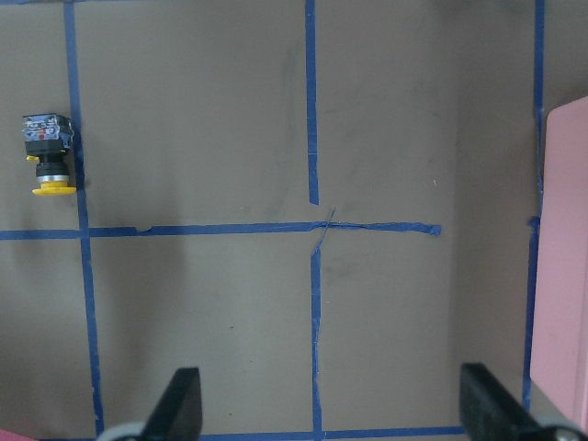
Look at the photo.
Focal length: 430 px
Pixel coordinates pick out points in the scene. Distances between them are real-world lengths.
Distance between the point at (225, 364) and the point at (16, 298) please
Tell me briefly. 24.1 cm or so.
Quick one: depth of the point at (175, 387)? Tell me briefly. Somewhere near 13.0 cm.
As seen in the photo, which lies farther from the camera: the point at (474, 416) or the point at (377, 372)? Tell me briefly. Farther: the point at (377, 372)
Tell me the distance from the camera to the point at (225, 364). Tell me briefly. About 47.7 cm.
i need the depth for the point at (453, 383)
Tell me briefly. 48.2 cm, roughly.
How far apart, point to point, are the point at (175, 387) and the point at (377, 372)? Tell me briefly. My estimate is 39.2 cm.
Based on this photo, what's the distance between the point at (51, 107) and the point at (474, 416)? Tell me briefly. Best guess: 47.4 cm.
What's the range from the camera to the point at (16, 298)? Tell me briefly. It's about 46.7 cm away.
